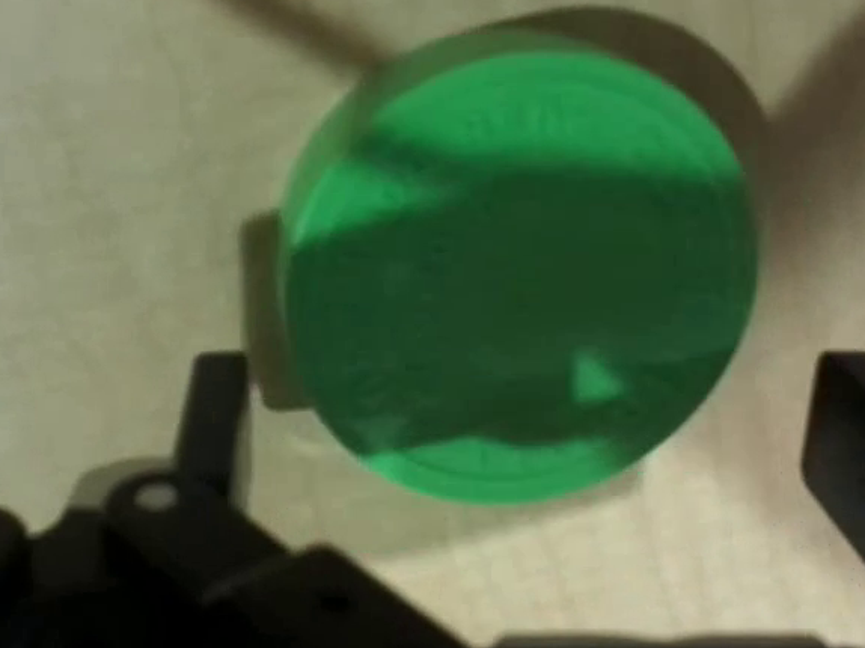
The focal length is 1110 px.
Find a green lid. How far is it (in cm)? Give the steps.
Pixel: (522, 258)
Opposite edges: (281, 265), (755, 265)
Apparent size = 755 − 281 = 474 px
Actual size ≈ 6.7 cm
Distance = focal length × actual size / apparent size = 1110 × 6.7 / 474 = 15.7 cm
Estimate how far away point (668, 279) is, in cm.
15.6
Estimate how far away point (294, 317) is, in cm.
15.4
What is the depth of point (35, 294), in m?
0.173
